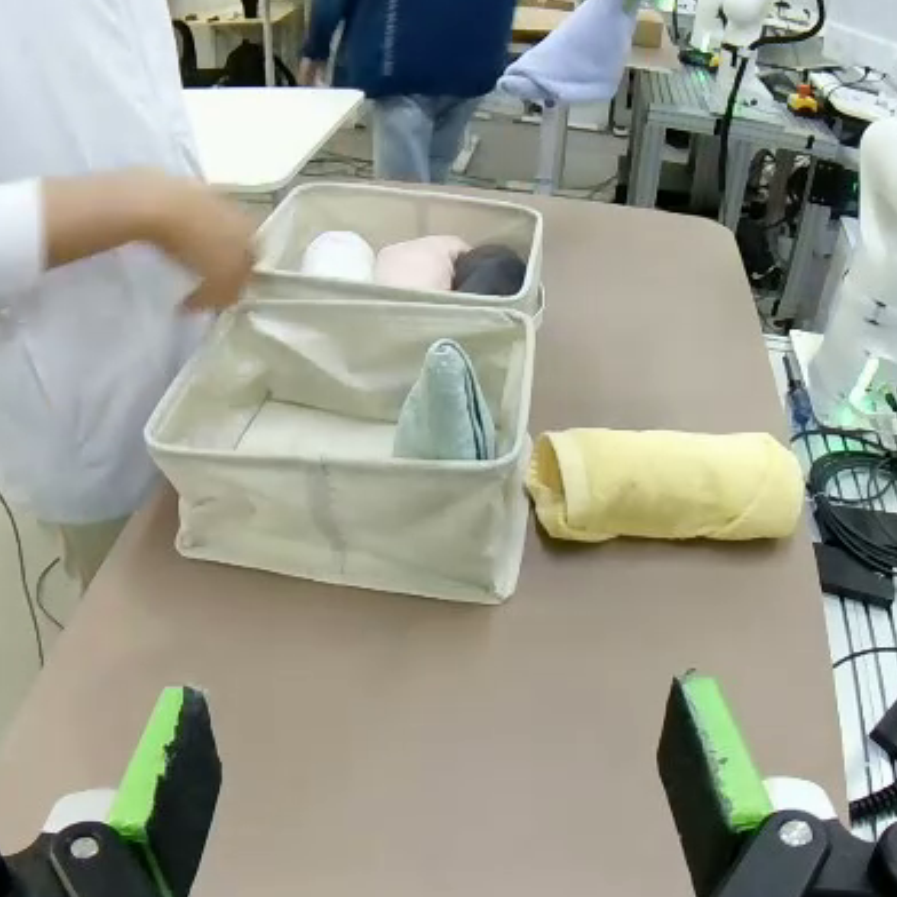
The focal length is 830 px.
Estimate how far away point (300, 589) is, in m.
0.642
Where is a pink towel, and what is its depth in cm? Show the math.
Location: (413, 264)
Endpoints: (376, 264), (454, 264)
Apparent span = 454 - 376 = 78 px
Real span ≈ 8.6 cm
Distance = focal length × real span / apparent span = 830 × 8.6 / 78 = 91.5 cm
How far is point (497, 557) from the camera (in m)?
0.613
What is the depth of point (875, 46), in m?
2.023
